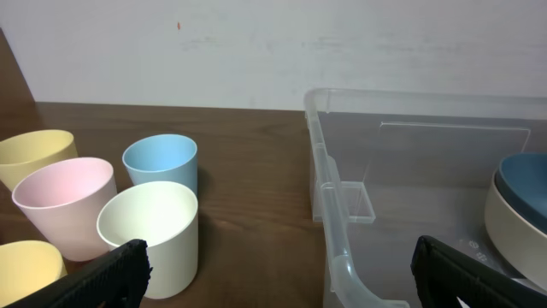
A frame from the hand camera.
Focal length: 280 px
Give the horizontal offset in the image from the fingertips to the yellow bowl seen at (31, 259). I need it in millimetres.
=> 177 millimetres left
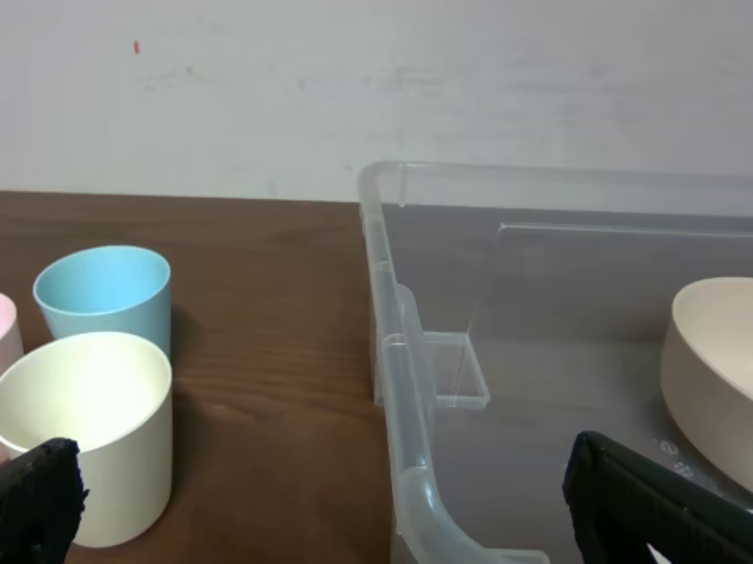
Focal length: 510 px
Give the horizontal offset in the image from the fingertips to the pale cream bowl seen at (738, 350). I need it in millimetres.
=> 277 millimetres right
